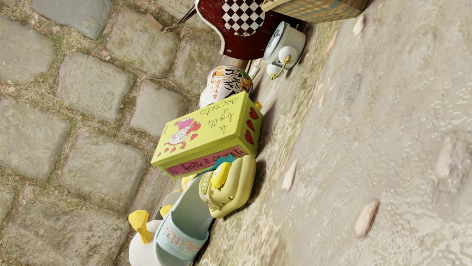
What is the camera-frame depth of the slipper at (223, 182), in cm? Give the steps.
Edge pixels: (199, 197), (256, 163)
Real span parallel to the image plane ≈ 11.9 cm
Apparent span = √((256 − 199)² + (197 − 163)²) = 66 px
Focal length ≈ 340 px
Distance = focal length × real span ÷ apparent span = 340 × 11.9 ÷ 66 = 61.3 cm
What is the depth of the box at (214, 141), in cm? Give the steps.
Edge pixels: (153, 154), (262, 123)
Real span parallel to the image plane ≈ 23.2 cm
Apparent span = √((262 − 153)² + (154 − 123)²) = 113 px
Distance = focal length × real span ÷ apparent span = 340 × 23.2 ÷ 113 = 69.8 cm
